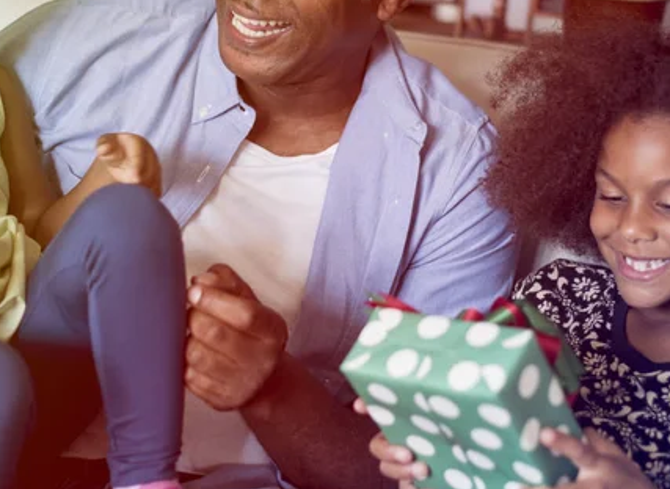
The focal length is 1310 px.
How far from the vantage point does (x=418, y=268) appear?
1.75 m

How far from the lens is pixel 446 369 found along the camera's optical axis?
3.66 ft

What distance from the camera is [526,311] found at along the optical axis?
4.01 ft

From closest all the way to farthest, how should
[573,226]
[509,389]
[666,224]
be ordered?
[509,389]
[666,224]
[573,226]

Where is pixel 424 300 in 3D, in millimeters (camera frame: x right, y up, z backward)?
(119, -74, -1740)

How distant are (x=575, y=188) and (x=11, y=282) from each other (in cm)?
71

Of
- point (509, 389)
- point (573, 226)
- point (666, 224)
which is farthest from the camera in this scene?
point (573, 226)

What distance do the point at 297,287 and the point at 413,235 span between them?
0.55 ft

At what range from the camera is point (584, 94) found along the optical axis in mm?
1582

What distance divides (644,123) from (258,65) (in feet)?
1.59

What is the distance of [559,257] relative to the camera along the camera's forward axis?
1.83 metres

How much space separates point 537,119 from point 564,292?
22cm

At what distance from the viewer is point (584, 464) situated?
3.86ft

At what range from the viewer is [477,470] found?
1.22 metres

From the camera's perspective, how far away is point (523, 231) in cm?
184

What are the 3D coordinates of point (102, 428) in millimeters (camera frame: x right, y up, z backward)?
(-290, -230, -1630)

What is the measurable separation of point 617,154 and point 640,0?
3.48 feet

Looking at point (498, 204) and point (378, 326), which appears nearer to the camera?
point (378, 326)

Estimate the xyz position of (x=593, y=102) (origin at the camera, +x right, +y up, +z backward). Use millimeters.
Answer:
(311, 171, -1572)

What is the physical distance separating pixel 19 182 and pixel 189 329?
369mm

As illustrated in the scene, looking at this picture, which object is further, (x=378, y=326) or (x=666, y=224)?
(x=666, y=224)

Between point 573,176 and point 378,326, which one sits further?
point 573,176

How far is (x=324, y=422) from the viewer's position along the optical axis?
63.0 inches
